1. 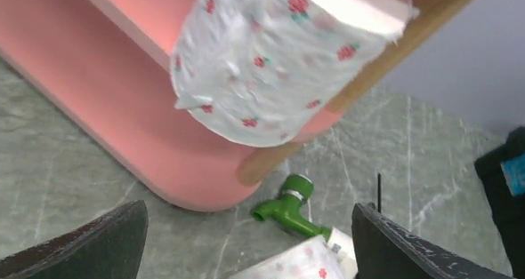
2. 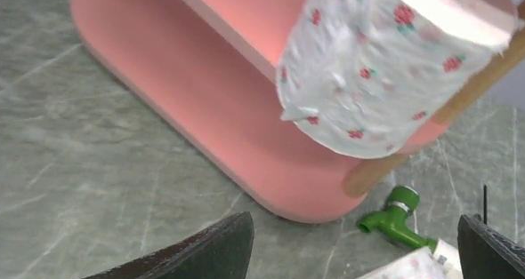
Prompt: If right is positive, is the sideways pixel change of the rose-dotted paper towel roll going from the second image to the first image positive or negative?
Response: negative

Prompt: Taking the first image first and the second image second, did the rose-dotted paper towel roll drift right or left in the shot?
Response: right

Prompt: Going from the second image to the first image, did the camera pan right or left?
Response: right

